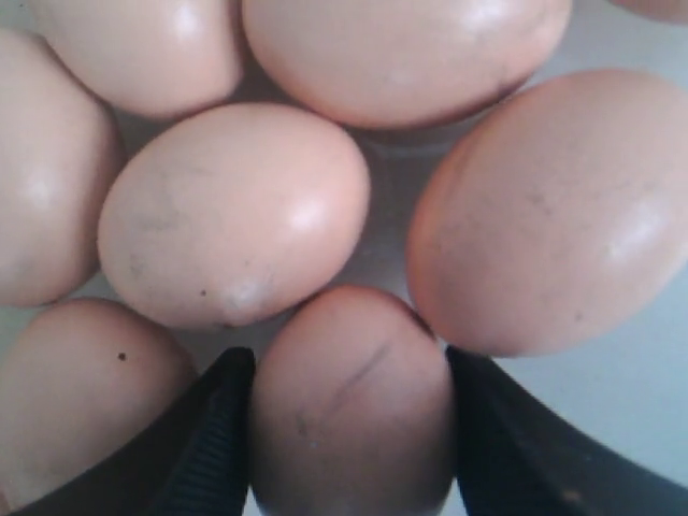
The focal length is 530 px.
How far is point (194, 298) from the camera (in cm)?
9.3
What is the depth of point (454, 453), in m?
0.098
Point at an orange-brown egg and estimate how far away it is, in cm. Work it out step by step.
Position in the image: (392, 63)
Opposite edges: (262, 64), (540, 64)
Apparent size = 540 - 262 = 278 px
Physical size ≈ 4.8 cm
Depth = focal length · physical size / apparent size = 530 · 4.8 / 278 = 9.2 cm
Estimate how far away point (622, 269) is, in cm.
8.1
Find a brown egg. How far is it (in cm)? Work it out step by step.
Position in the image: (550, 225)
Opposite edges: (547, 83), (547, 350)
Apparent size = 350 - 83 = 267 px
Physical size ≈ 4.4 cm
Depth = focal length · physical size / apparent size = 530 · 4.4 / 267 = 8.7 cm
